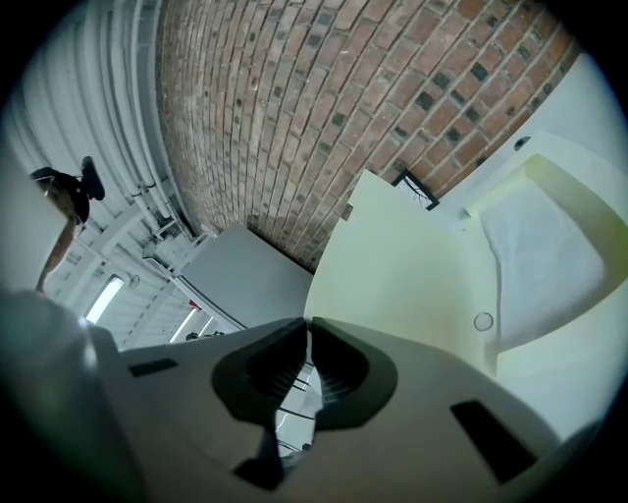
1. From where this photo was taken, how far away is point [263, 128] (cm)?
48.4 cm
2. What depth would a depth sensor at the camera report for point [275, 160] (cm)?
57.8 cm
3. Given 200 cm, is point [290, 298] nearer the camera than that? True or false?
true
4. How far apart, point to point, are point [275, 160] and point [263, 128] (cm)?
14.3 cm
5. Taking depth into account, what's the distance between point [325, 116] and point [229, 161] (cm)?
58.8 cm
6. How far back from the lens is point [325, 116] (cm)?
38.0 cm
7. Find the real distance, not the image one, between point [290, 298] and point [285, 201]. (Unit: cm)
55.4 cm
